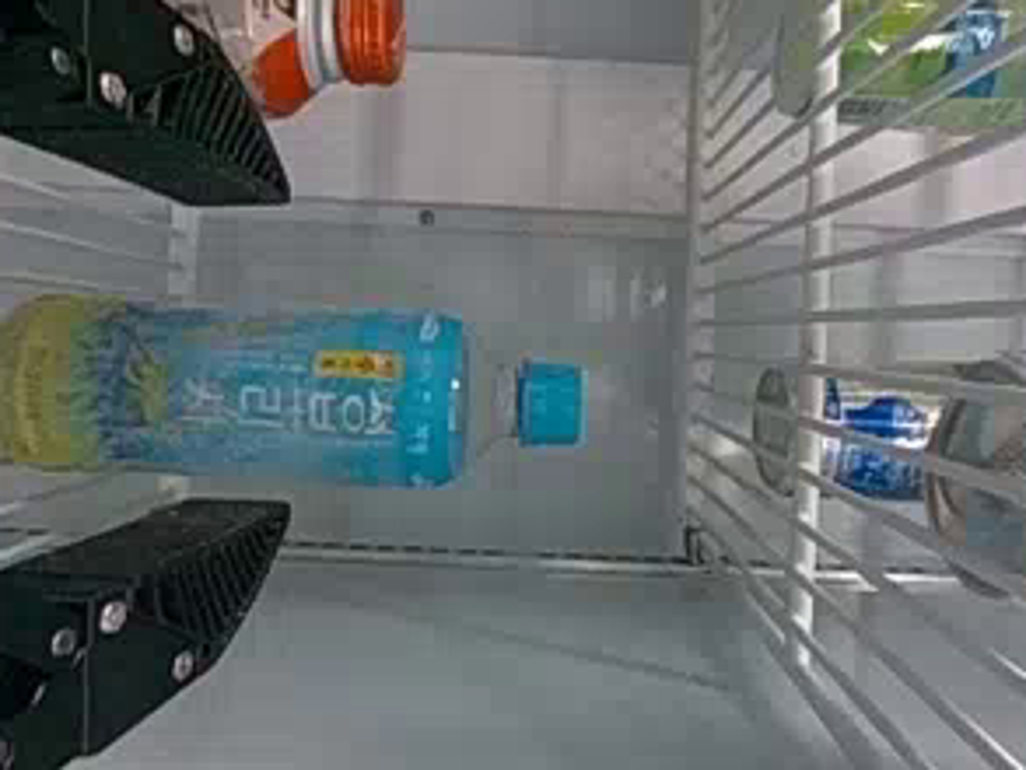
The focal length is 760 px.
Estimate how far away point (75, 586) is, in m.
0.13
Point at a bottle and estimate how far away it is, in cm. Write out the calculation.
Pixel: (334, 397)
Edge pixels: (277, 478), (284, 314)
Apparent size = √((284 − 277)² + (478 − 314)²) = 164 px
Physical size ≈ 5.7 cm
Distance = focal length × physical size ÷ apparent size = 760 × 5.7 ÷ 164 = 26.4 cm
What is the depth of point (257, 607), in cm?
32.1
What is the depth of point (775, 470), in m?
0.28
